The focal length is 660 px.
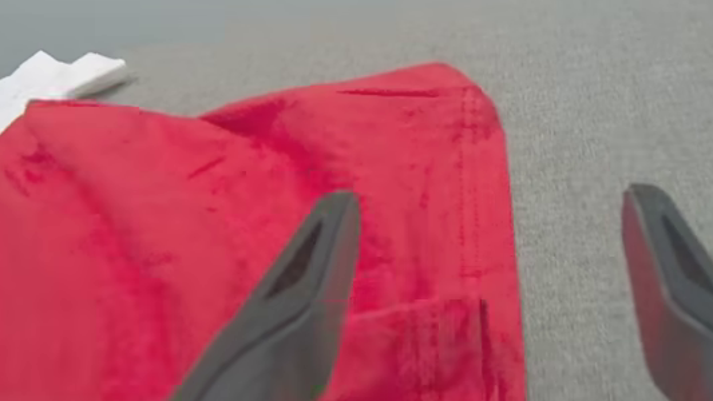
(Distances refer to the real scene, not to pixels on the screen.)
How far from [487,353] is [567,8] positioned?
0.684ft

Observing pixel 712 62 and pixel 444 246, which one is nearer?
pixel 444 246

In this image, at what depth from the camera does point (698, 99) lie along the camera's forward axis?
23.0cm

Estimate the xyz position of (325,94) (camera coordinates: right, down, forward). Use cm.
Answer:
(-1.2, -4.1, 26.1)

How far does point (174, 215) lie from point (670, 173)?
0.17 meters

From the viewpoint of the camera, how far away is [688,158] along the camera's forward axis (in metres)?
0.21

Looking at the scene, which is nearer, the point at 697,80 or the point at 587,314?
the point at 587,314

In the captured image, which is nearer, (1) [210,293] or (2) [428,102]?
(1) [210,293]

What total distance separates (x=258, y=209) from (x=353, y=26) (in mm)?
159

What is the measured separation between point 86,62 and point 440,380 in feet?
1.14

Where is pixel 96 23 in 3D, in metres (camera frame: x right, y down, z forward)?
(-0.278, -0.195, 0.768)

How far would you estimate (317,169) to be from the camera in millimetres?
247

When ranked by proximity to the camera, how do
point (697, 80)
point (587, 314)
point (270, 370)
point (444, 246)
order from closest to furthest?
point (270, 370), point (587, 314), point (444, 246), point (697, 80)

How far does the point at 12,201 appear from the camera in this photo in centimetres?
29.6

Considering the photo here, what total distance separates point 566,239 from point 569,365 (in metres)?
0.04

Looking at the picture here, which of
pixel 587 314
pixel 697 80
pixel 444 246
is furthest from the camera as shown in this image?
pixel 697 80

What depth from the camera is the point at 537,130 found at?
24.6 cm

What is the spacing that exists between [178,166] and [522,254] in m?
0.14

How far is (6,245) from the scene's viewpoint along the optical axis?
0.912 ft

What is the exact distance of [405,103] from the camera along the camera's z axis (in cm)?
25.2

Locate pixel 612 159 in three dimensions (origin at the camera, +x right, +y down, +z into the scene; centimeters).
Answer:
(9.0, -1.4, 22.1)

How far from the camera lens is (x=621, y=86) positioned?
251mm

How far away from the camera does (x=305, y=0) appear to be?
2.283 ft
